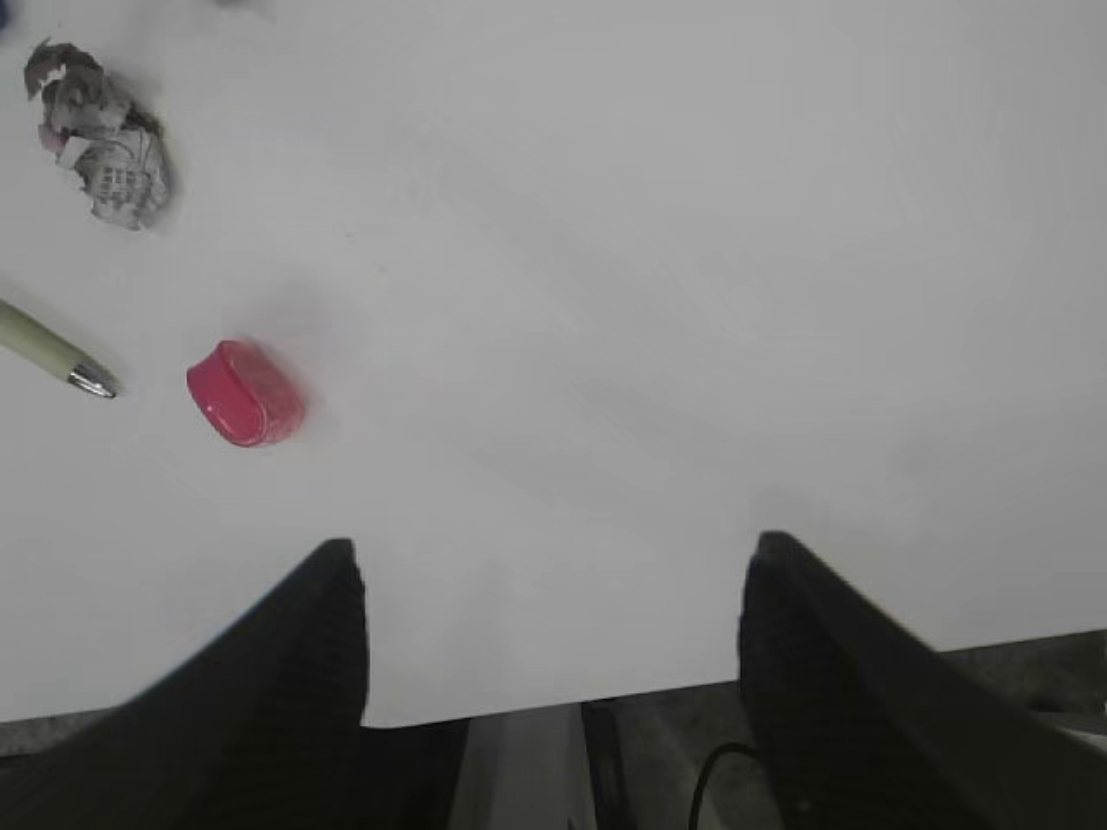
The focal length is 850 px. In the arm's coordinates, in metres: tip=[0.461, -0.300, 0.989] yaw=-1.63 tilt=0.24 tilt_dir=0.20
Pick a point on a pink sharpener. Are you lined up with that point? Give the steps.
Pink sharpener: pixel (248, 398)
Where the gripper would land: (571, 345)
Gap right in the picture: about -0.110 m
Gap up in the picture: about -0.014 m
Picture right, in the arm's axes = (cos(yaw), sin(yaw)) = (cos(-1.63), sin(-1.63)) = (-0.059, -0.998)
Picture up, in the arm's axes = (-sin(yaw), cos(yaw)) = (0.998, -0.059)
Move = gap right * picture right + gap up * picture up = -0.110 * (-0.059, -0.998) + (-0.014) * (0.998, -0.059) = (-0.007, 0.111) m
Goal = tip + move = (0.461, -0.300) + (-0.007, 0.111) = (0.454, -0.189) m
Distance to move = sqrt((-0.007)^2 + 0.111^2) = 0.111 m
Lined up (within 0.02 m)? 0.111 >= 0.02, so no
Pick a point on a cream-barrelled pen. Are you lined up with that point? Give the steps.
Cream-barrelled pen: pixel (25, 336)
Where the gripper would land: (571, 345)
Gap right in the picture: about -0.204 m
Gap up in the picture: about 0.003 m
Picture right, in the arm's axes = (cos(yaw), sin(yaw)) = (cos(-1.63), sin(-1.63)) = (-0.059, -0.998)
Picture up, in the arm's axes = (-sin(yaw), cos(yaw)) = (0.998, -0.059)
Move = gap right * picture right + gap up * picture up = -0.204 * (-0.059, -0.998) + 0.003 * (0.998, -0.059) = (0.015, 0.203) m
Goal = tip + move = (0.461, -0.300) + (0.015, 0.203) = (0.476, -0.097) m
Distance to move = sqrt(0.015^2 + 0.203^2) = 0.204 m
Lined up (within 0.02 m)? 0.204 >= 0.02, so no
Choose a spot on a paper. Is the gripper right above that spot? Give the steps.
Paper: pixel (97, 134)
Where the gripper would land: (571, 345)
Gap right in the picture: about -0.169 m
Gap up in the picture: about 0.075 m
Picture right, in the arm's axes = (cos(yaw), sin(yaw)) = (cos(-1.63), sin(-1.63)) = (-0.059, -0.998)
Picture up, in the arm's axes = (-sin(yaw), cos(yaw)) = (0.998, -0.059)
Move = gap right * picture right + gap up * picture up = -0.169 * (-0.059, -0.998) + 0.075 * (0.998, -0.059) = (0.085, 0.164) m
Goal = tip + move = (0.461, -0.300) + (0.085, 0.164) = (0.546, -0.136) m
Distance to move = sqrt(0.085^2 + 0.164^2) = 0.185 m
Lined up (within 0.02 m)? 0.185 >= 0.02, so no
